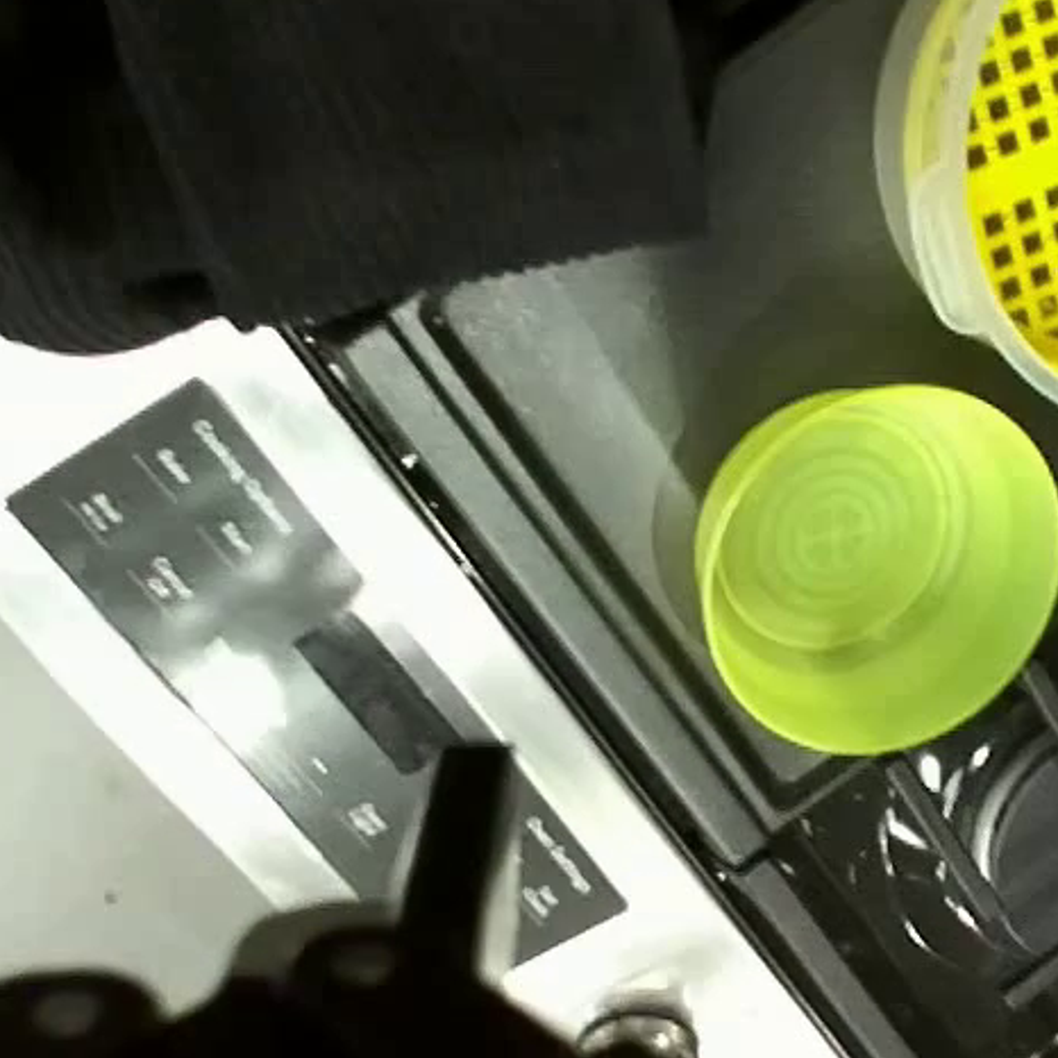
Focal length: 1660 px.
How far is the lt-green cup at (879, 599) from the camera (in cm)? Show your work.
Physical span ≈ 12.1 cm
Opposite edges: (879, 387), (879, 754)
Apparent span = 754 - 387 = 367 px
Distance = focal length * physical span / apparent span = 1660 * 12.1 / 367 = 54.7 cm
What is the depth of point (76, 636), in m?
0.529
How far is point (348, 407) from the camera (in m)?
0.504
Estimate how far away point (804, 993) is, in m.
0.654
